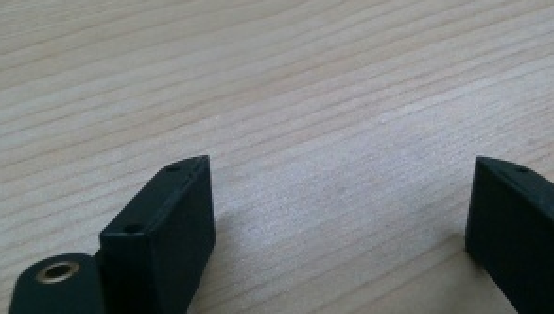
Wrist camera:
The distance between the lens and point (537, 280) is 7 cm.
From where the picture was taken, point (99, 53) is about 14 cm away.
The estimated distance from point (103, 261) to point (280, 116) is 7 cm.
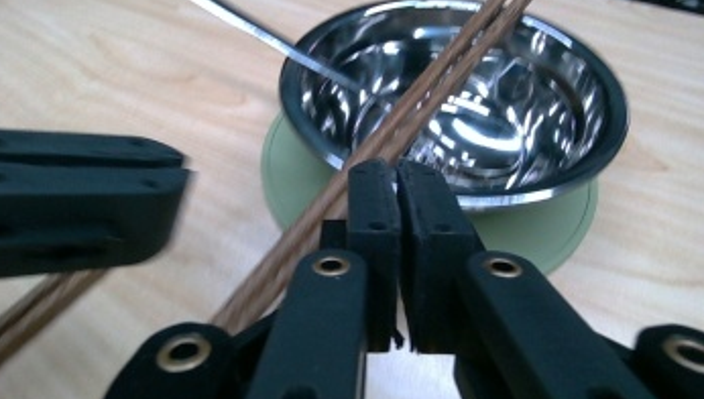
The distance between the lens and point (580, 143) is 17 cm.
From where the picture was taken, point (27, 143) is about 9 cm away.
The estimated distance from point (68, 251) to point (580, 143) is 17 cm.
